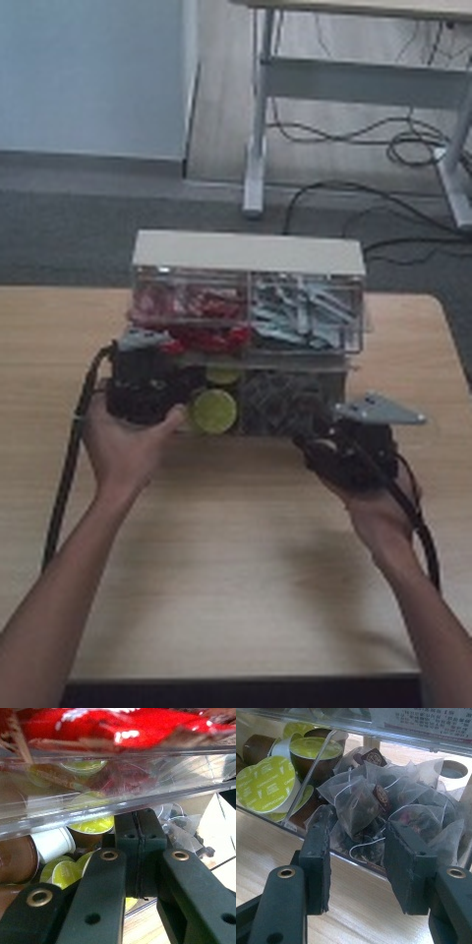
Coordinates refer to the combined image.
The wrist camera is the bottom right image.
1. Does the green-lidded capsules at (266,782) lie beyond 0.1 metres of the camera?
yes
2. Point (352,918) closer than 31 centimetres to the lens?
yes
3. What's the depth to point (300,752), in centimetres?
19.7 centimetres from the camera.
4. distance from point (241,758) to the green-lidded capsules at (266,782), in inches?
3.2 inches or so.
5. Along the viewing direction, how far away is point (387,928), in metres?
About 0.186 metres from the camera.
